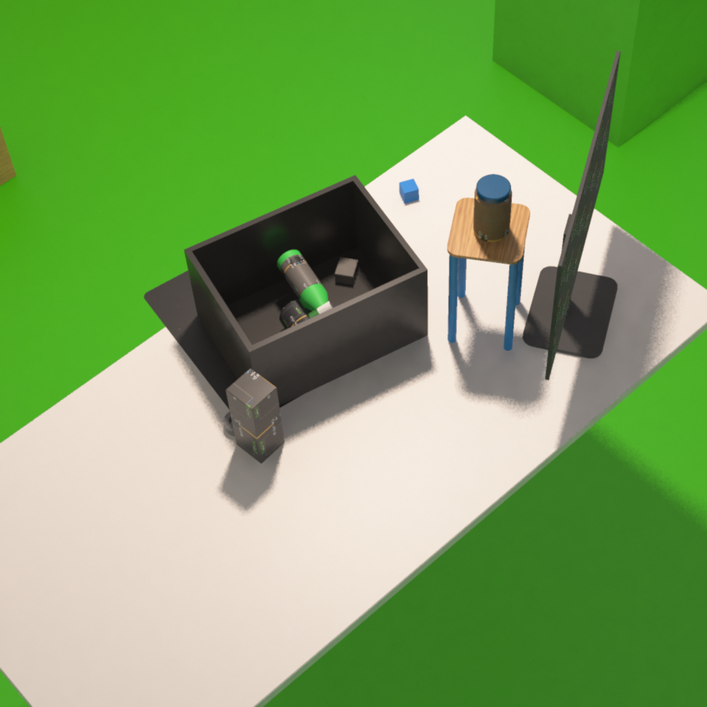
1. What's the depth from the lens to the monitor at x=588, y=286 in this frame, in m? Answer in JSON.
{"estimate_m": 3.18}
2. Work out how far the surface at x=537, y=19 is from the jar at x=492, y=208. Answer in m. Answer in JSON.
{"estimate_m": 1.95}
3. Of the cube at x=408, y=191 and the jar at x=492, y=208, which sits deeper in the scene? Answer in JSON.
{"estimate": "cube"}
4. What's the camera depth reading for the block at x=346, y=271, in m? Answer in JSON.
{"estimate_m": 3.20}
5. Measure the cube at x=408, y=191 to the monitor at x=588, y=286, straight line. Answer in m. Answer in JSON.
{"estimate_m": 0.47}
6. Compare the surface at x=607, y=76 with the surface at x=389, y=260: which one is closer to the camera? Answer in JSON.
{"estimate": "surface at x=389, y=260"}
